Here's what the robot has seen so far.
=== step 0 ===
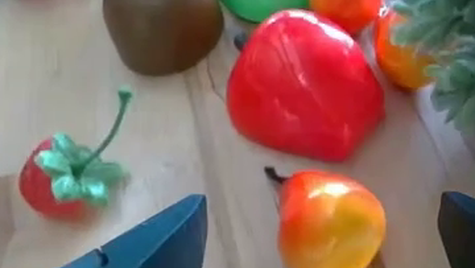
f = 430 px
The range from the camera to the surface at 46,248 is 6 inches.
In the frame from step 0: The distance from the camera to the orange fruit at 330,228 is 4 inches.
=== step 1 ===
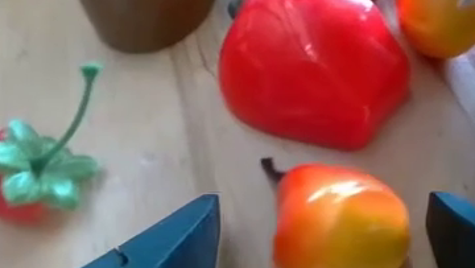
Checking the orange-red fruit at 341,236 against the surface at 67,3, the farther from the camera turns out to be the surface at 67,3.
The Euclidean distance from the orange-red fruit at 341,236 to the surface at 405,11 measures 3 inches.
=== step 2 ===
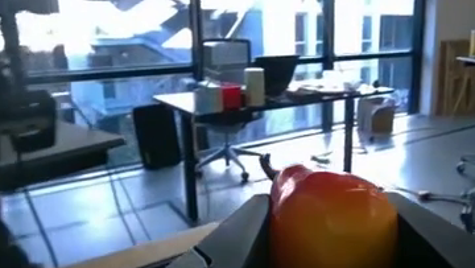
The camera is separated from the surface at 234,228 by 3 inches.
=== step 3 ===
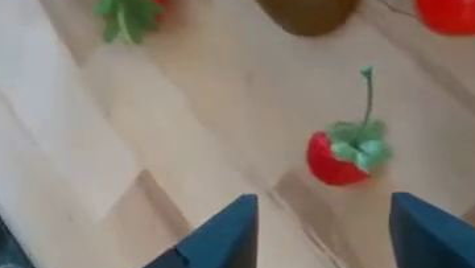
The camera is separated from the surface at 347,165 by 6 inches.
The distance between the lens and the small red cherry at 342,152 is 6 inches.
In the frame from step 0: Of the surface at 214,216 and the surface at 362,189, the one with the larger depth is the surface at 214,216.
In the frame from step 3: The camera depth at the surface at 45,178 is 10 inches.
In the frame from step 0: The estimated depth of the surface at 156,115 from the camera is 7 inches.
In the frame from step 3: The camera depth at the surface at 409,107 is 7 inches.
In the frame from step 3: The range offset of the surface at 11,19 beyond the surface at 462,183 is 5 inches.
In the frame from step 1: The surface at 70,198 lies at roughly 5 inches from the camera.
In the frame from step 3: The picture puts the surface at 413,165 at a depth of 7 inches.
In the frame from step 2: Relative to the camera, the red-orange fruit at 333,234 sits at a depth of 3 inches.
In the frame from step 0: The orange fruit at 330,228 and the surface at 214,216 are 2 inches apart.
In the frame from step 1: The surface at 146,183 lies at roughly 5 inches from the camera.
